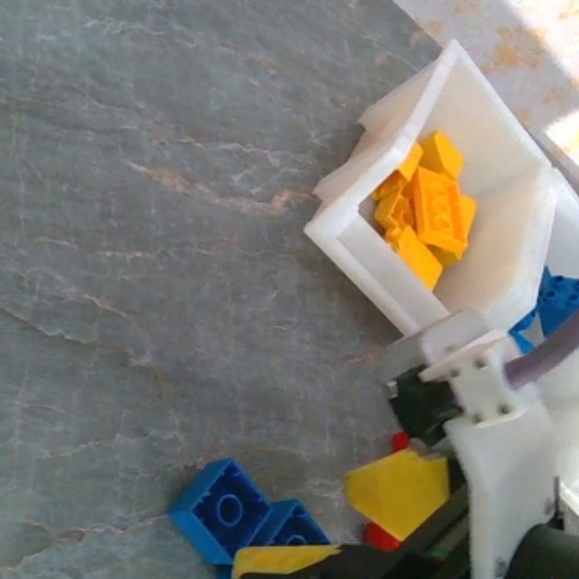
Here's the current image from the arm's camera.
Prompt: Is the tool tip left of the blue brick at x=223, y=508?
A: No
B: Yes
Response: A

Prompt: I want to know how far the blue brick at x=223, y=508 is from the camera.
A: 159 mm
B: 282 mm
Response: B

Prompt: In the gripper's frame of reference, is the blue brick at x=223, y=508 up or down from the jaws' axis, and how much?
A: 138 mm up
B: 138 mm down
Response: B

